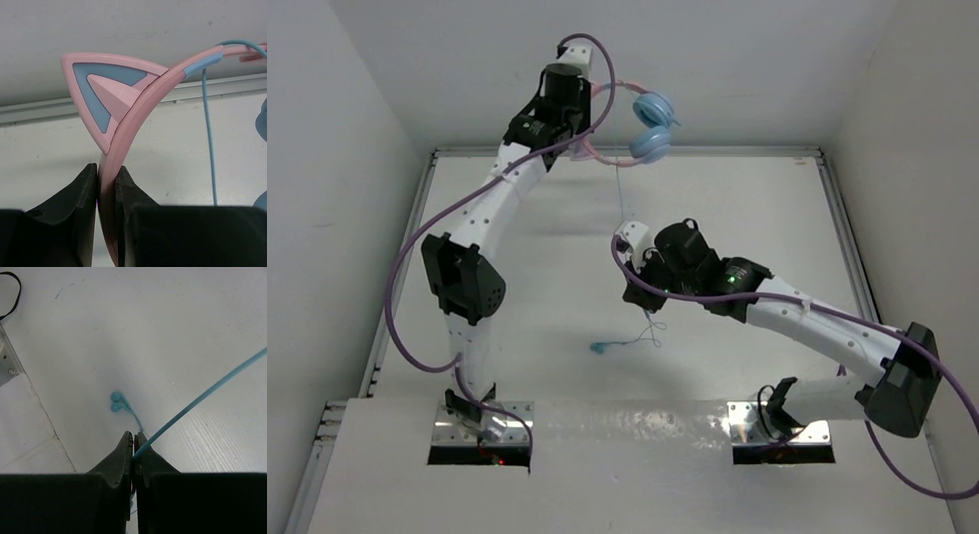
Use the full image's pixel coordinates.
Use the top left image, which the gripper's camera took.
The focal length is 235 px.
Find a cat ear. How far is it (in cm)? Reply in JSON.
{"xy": [102, 93], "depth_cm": 11.7}
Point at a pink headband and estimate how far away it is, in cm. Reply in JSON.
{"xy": [128, 114], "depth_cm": 11.9}
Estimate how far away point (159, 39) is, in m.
0.422
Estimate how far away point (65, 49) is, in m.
0.411
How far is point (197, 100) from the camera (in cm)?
51.1
